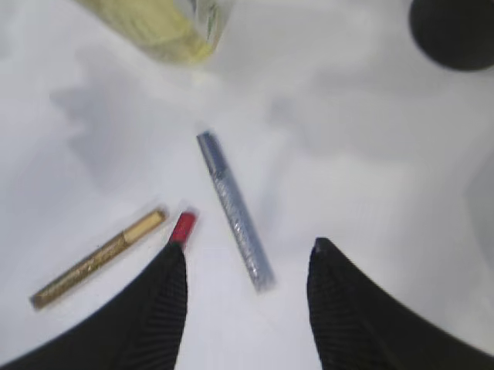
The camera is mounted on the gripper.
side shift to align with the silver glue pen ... Left: 6 mm.
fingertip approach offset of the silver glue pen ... 147 mm.
